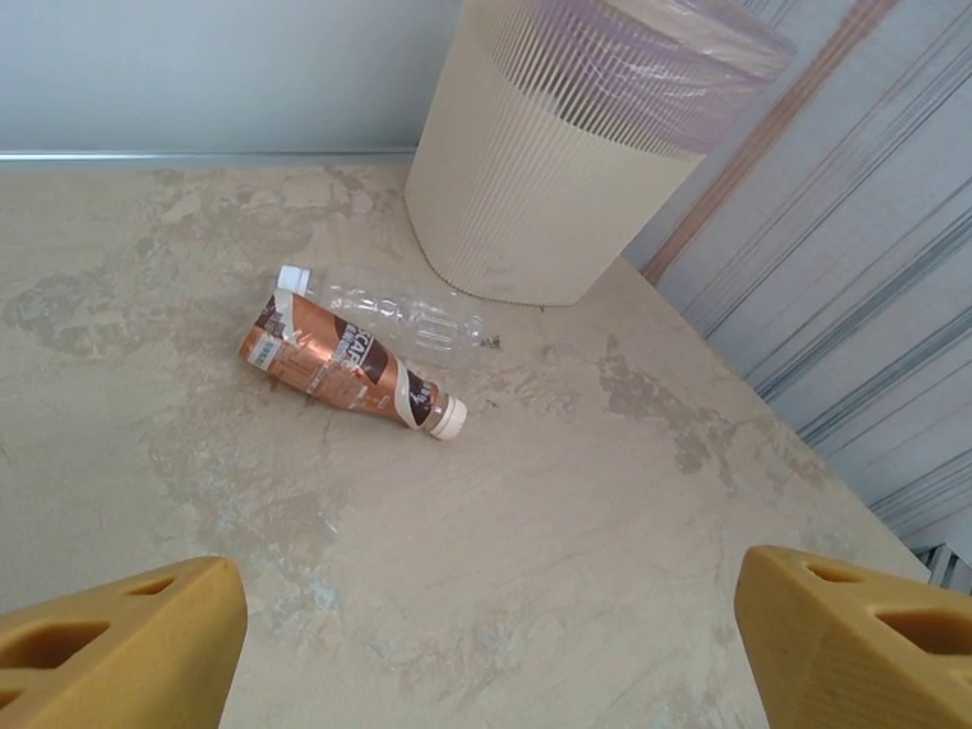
the brown-labelled bottle at pixel (342, 362) aperture needed ... 5.4 centimetres.
distant one of the brown-labelled bottle at pixel (342, 362), the bin at pixel (547, 167) ... The bin.
longest side of the brown-labelled bottle at pixel (342, 362) ... 16.0 centimetres.
